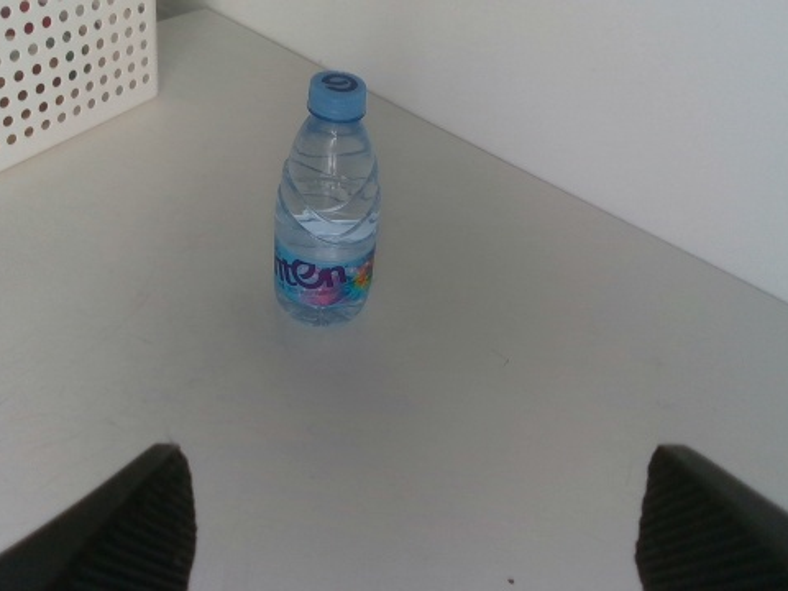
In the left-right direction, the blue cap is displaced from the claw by 33 mm left.
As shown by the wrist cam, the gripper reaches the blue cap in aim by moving up.
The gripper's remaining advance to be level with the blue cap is 324 mm.
